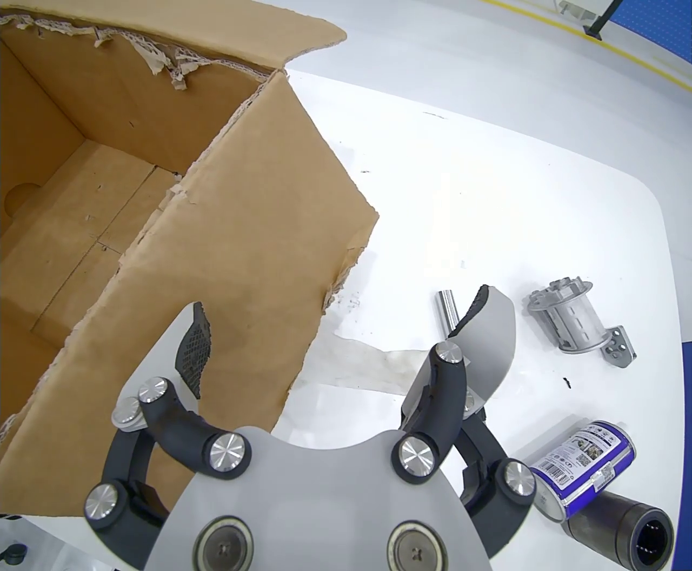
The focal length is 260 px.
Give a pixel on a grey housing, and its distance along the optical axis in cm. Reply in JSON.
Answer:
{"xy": [576, 324], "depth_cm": 23.1}

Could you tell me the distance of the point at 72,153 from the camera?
323mm

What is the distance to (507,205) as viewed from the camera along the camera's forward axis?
0.318 m

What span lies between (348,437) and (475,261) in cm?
22.9

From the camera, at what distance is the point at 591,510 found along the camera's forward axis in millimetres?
191

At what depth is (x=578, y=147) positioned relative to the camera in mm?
1263

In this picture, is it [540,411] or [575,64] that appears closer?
[540,411]

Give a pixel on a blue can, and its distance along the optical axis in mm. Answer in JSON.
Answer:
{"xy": [581, 466], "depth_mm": 192}

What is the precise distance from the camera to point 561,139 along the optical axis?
1.273 m

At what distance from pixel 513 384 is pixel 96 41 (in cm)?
46.5

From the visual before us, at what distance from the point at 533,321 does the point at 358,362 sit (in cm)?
20.1

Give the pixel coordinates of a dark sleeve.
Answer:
(621, 532)

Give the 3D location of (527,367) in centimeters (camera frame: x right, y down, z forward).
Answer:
(20.5, 8.8, 25.5)

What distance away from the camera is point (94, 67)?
20.5 centimetres

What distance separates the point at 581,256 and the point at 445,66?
1667mm

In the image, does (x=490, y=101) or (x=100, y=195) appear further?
(x=490, y=101)

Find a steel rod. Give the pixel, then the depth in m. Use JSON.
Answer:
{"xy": [447, 312], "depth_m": 0.269}

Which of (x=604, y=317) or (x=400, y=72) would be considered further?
(x=400, y=72)

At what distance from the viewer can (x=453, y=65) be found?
139.7 centimetres

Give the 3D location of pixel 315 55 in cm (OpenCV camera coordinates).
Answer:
(-7.1, -125.5, 136.9)

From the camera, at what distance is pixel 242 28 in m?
0.162
